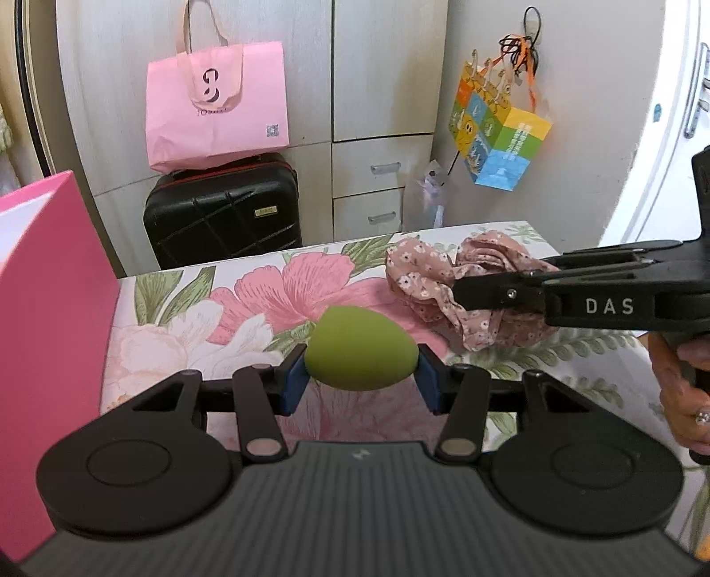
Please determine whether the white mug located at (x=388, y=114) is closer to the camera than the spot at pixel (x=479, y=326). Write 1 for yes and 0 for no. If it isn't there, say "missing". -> missing
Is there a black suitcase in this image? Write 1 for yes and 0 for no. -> 1
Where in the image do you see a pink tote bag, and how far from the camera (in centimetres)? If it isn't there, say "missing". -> (x=218, y=104), 57.1cm
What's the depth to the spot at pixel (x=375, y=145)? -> 91.5cm
